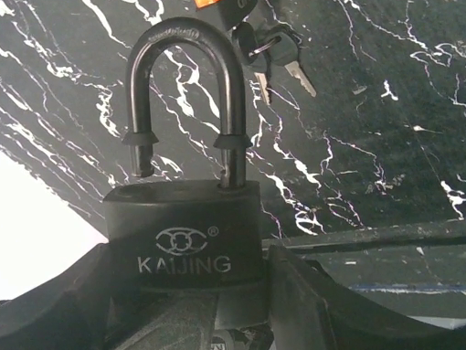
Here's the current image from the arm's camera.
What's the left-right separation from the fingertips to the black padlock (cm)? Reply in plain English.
Looks like 0.3 centimetres right.
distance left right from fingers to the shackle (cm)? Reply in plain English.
Close to 0.3 centimetres right.
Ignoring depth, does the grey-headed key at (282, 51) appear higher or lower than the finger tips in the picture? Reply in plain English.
In the picture, the grey-headed key at (282, 51) appears higher than the finger tips.
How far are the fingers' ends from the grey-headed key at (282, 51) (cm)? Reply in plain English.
The gap is 16.9 centimetres.
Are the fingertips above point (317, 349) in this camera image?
Yes.
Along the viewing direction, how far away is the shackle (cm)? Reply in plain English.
I'd say 11.8 centimetres.
